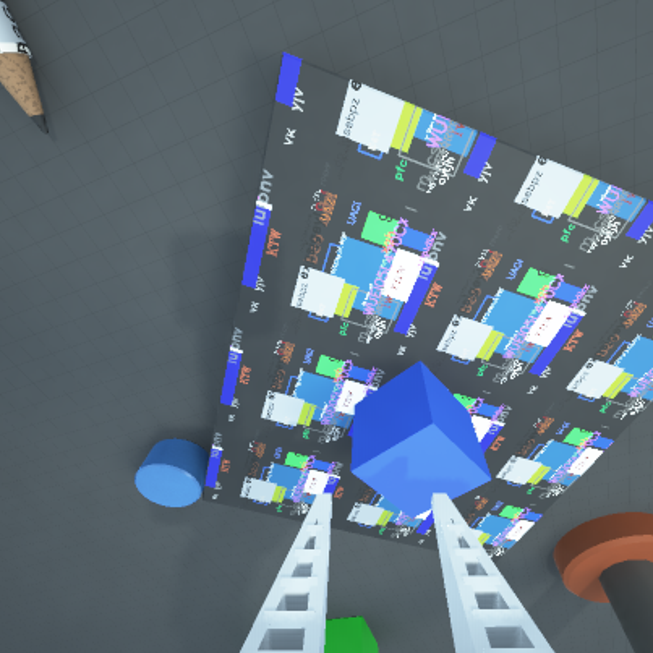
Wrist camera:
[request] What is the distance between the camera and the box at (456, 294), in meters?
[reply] 0.157
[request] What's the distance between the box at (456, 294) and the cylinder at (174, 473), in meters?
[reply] 0.192
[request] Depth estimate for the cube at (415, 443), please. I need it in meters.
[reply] 0.144
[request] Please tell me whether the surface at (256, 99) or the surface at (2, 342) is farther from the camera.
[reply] surface at (2, 342)
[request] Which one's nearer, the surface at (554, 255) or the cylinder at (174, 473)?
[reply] surface at (554, 255)
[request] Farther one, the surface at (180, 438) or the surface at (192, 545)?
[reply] surface at (192, 545)
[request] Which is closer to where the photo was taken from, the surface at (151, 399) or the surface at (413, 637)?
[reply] surface at (151, 399)
